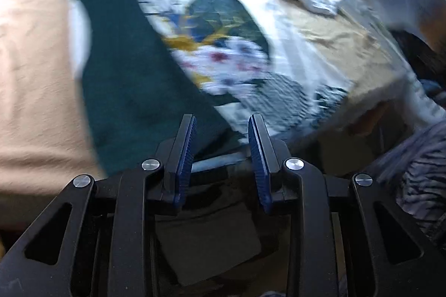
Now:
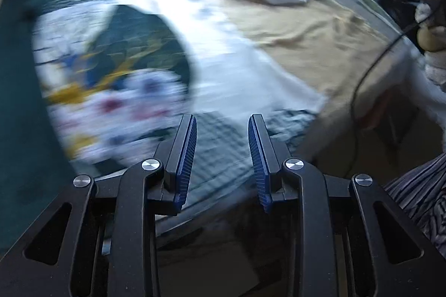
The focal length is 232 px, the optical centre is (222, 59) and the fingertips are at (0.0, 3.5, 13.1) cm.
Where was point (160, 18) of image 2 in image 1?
[239, 2]
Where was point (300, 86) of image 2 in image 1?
[337, 72]
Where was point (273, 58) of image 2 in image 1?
[318, 50]
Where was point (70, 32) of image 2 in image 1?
out of view
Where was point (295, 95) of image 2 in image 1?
[333, 77]
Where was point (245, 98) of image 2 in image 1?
[304, 72]
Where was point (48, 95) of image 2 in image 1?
[164, 39]
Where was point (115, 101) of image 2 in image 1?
[220, 54]
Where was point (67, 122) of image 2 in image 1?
[185, 62]
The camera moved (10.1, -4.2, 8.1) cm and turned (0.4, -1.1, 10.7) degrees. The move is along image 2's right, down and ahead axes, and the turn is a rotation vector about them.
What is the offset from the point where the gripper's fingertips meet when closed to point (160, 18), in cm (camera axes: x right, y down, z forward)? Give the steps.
Same point in image 1: (239, 2)
Lens distortion: small
With the camera's turn undone = (239, 2) rotated by (-0.4, 1.1, -10.7) degrees = (233, 1)
Disparity in x = 233 - 160 = 73 px
Pixels from centre = 233 - 222 = 11 px
Depth = (focal length × move right - pixels from centre × move ahead) / disparity = (232 × 10.1 - 11 × 8.1) / 73 = (2343.2 - 89.1) / 73 = 2254.1 / 73 = 30.9 cm
Right of the camera ≈ -8.5 cm
Down from the camera ≈ -5.6 cm
From the fingertips = (right, down, depth) - fingertips = (-8.5, -5.6, 30.9) - (0.0, 3.5, 13.1) = (-8.5, -9.1, 17.8) cm
Is that point where the fingertips would close? no
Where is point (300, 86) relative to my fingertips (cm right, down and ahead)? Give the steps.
Same point in image 1: (337, 72)
Lens distortion: too large to triangulate
Estimated depth ≈ 26.6 cm
Right of the camera ≈ 9.3 cm
Down from the camera ≈ 3.2 cm
From the fingertips = (right, down, depth) - fingertips = (9.3, 3.2, 26.6) - (0.0, 3.5, 13.1) = (9.3, -0.3, 13.5) cm
Is that point where the fingertips would close? no
